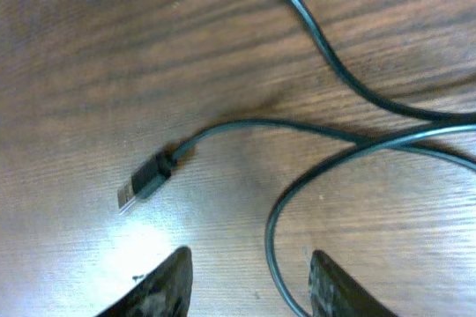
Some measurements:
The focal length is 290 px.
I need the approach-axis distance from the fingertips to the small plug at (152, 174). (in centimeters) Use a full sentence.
Looking down the gripper's axis, the fingertips are behind the small plug at (152, 174) by 3.5 cm.
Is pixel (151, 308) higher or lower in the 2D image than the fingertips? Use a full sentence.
In the 2D image, pixel (151, 308) appears lower than the fingertips.
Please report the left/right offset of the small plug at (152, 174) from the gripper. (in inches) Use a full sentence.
The lateral offset of the small plug at (152, 174) from the gripper fingertips is 1.7 in left.
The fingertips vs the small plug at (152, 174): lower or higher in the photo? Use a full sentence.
In the photo, the fingertips appear lower than the small plug at (152, 174).
